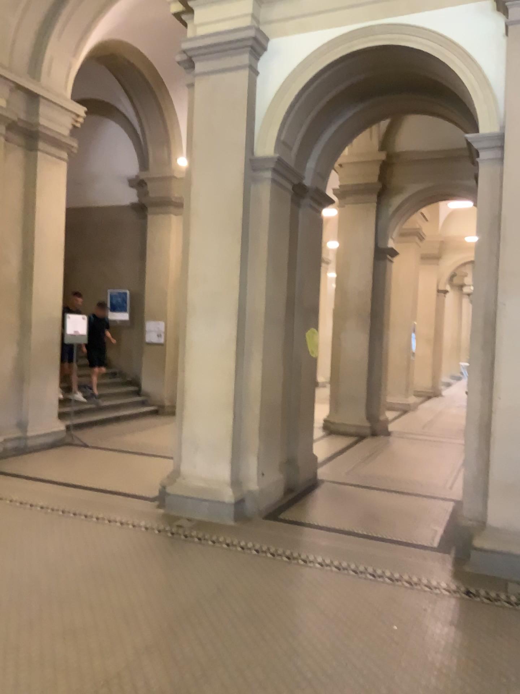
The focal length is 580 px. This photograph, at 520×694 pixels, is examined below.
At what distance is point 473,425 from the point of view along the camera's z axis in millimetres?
4480

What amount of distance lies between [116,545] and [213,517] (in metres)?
0.90

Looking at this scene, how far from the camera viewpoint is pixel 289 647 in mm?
3016

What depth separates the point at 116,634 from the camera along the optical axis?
3062 mm

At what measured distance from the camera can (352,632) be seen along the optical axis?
10.5ft

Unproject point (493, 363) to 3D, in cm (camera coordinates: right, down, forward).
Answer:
(176, 18, 437)

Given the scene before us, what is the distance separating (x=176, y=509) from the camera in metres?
4.95

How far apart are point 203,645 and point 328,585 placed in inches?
41.7

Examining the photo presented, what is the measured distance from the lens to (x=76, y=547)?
4.18 m

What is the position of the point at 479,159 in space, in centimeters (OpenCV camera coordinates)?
(169, -138, 446)

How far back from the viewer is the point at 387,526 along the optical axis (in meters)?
4.89

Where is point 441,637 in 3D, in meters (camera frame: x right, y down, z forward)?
(1.00, 1.63, 3.18)

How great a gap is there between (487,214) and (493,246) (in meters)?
0.26

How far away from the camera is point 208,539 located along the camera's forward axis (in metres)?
4.47

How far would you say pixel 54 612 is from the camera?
326cm
